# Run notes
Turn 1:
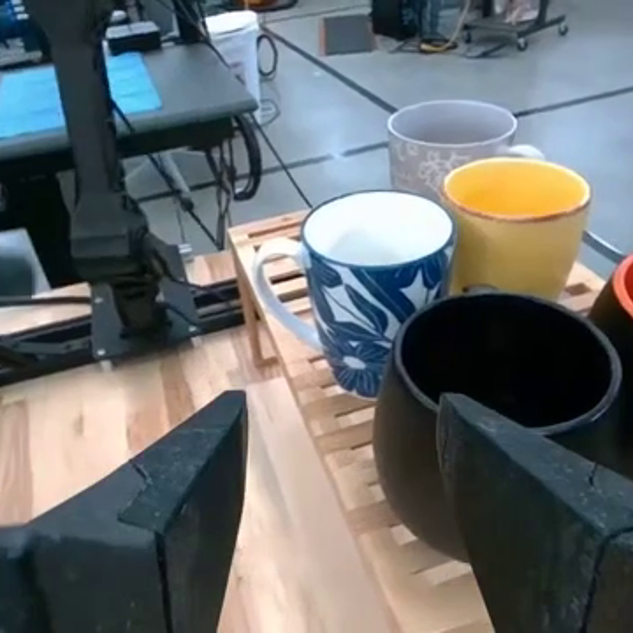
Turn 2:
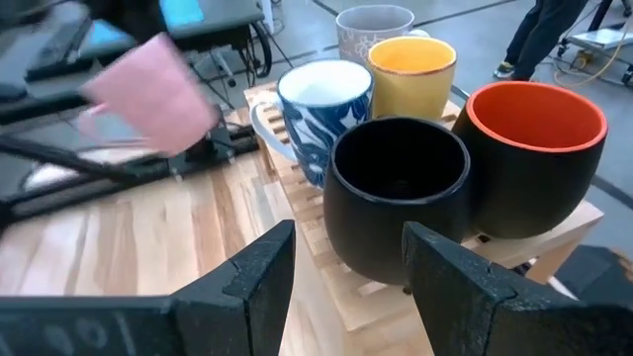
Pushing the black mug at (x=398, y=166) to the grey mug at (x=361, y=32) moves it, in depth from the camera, farther
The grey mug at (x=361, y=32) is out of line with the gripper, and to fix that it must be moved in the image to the left.
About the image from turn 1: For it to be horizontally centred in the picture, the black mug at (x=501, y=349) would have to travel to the left.
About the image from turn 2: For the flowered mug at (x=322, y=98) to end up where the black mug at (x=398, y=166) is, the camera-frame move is 61 millimeters right, 60 millimeters down and 21 millimeters back.
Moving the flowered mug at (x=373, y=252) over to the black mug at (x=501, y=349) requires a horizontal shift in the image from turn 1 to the right.
